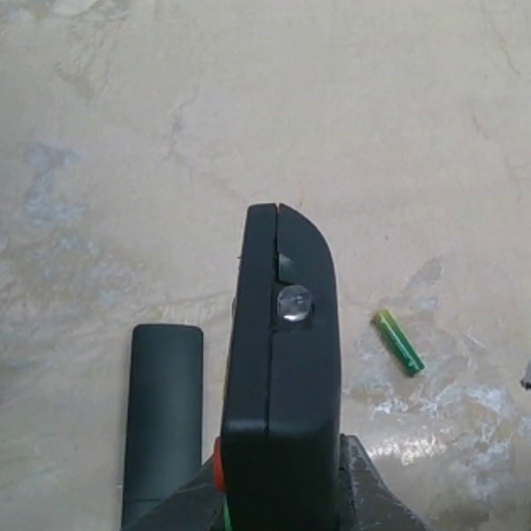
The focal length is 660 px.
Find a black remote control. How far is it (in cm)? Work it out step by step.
Pixel: (283, 383)
Opposite edges: (222, 468), (336, 469)
Span in the image = √((336 − 222)² + (469 − 468)²) = 114 px
Actual span ≈ 1.4 cm
Distance = focal length × actual span ÷ span in the image = 660 × 1.4 ÷ 114 = 8.1 cm
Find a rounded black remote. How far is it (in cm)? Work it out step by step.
Pixel: (165, 407)
Opposite edges: (126, 423), (202, 427)
Span in the image = √((202 − 126)² + (427 − 423)²) = 76 px
Actual span ≈ 3.8 cm
Distance = focal length × actual span ÷ span in the image = 660 × 3.8 ÷ 76 = 33.0 cm
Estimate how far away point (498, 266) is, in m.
0.44
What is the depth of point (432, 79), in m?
0.50
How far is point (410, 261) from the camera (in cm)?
42.6
